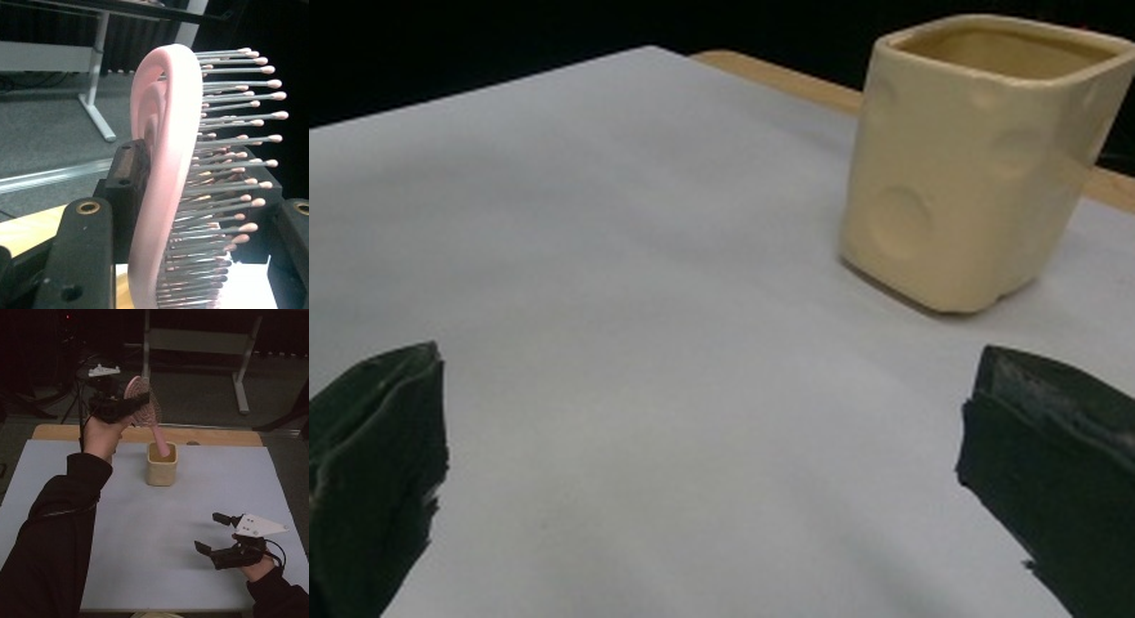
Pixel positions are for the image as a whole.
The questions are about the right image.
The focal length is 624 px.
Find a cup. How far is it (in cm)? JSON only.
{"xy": [973, 158], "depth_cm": 23.8}
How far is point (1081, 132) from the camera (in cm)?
24.1
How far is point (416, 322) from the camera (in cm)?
30.6
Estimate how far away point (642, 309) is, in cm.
30.5
